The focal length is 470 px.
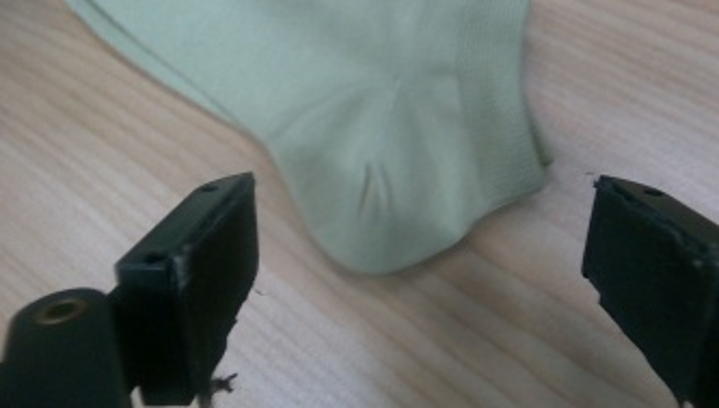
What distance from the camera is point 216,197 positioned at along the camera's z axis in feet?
0.284

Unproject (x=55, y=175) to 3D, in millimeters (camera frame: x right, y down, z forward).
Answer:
(-106, -10, 166)

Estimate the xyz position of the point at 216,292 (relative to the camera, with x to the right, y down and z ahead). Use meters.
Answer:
(-0.023, 0.015, 0.079)

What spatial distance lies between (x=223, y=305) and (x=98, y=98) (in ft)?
0.411

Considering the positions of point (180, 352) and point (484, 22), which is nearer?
point (180, 352)

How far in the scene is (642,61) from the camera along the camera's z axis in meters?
0.143

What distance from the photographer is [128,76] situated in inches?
6.69

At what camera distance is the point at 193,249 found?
0.229 feet

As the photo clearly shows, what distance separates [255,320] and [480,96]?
9.9 centimetres

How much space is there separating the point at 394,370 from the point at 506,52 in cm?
10.5

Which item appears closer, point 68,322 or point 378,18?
point 68,322

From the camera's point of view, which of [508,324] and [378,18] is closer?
[508,324]

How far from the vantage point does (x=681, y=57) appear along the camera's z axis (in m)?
0.141

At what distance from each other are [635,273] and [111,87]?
17.2 centimetres

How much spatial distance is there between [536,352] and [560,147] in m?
0.061

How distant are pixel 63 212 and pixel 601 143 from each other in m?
0.178

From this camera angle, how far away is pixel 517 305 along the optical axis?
0.136 m

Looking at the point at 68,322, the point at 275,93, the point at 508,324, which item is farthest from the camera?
the point at 275,93

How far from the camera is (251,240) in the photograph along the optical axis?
0.318 ft

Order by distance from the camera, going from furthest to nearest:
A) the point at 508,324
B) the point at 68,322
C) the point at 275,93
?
the point at 275,93 → the point at 508,324 → the point at 68,322

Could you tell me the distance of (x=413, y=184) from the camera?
0.146 m

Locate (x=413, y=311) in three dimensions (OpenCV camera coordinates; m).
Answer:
(0.016, 0.032, 0.140)

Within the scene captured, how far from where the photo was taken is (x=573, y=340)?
13.2 cm
